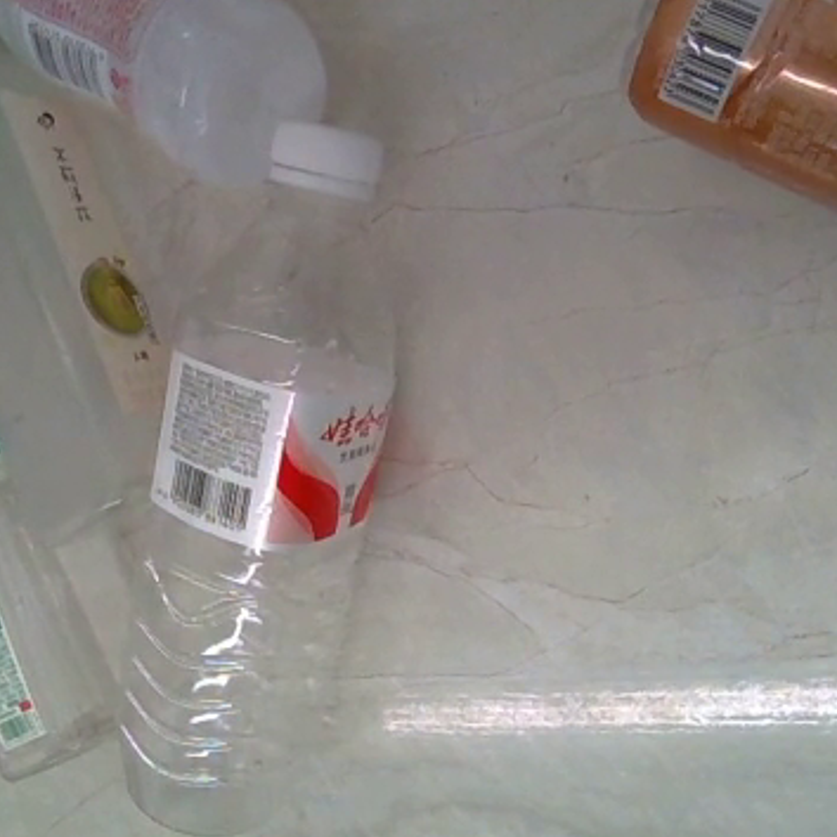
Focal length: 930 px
1. Should the gripper move right or left so that it ends up farther from the white cap at 315,157?
Right.
2. Would the fingertips move past the white cap at 315,157 with the gripper advancing 0.12 m? True or false?
False.
